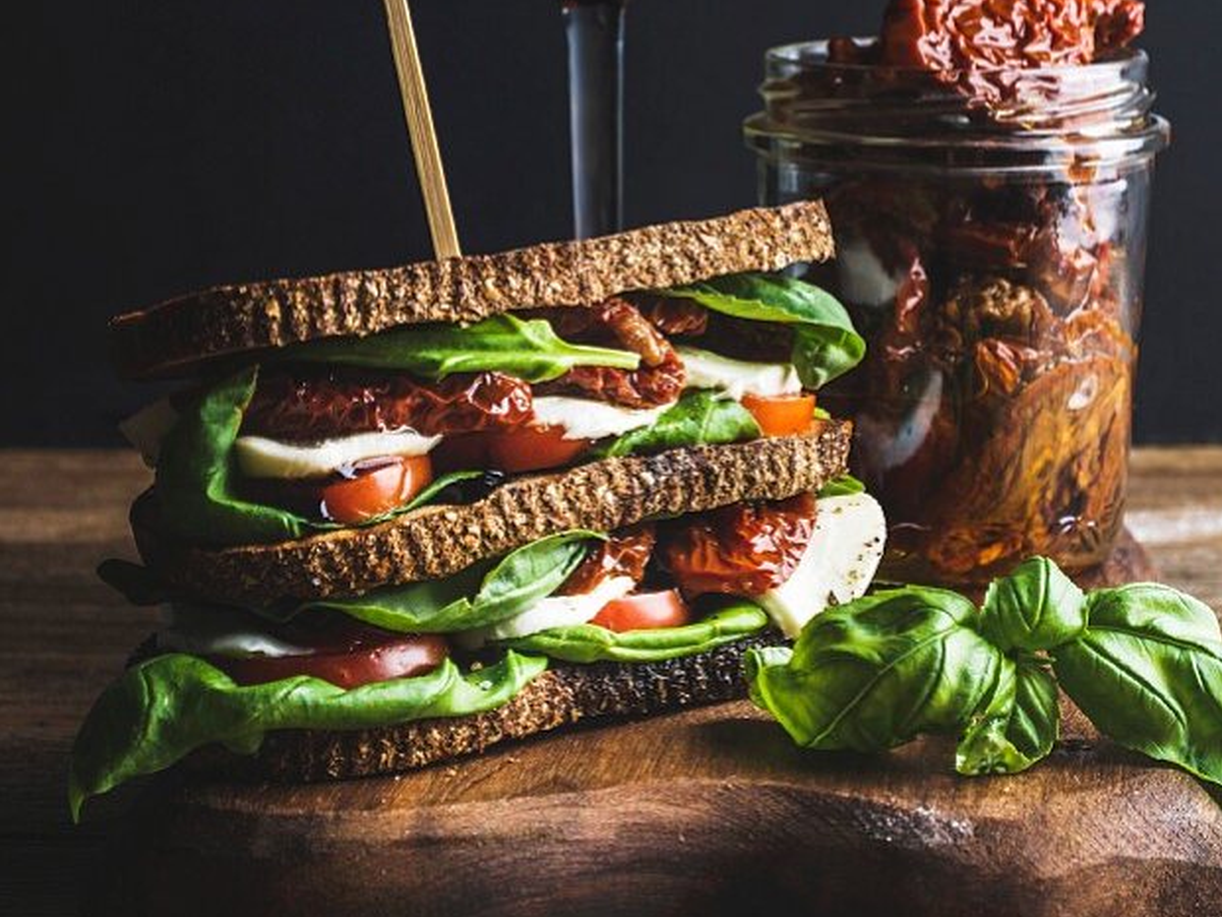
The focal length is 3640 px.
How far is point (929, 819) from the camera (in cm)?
57.9
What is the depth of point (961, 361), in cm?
68.3
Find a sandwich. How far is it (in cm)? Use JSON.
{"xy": [481, 496], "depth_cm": 61.1}
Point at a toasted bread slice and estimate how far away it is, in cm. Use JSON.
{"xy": [492, 520], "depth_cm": 60.2}
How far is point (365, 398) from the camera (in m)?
0.600
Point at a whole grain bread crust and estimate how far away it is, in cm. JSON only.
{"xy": [461, 288], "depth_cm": 60.3}
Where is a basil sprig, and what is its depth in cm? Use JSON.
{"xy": [1024, 677], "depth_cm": 60.6}
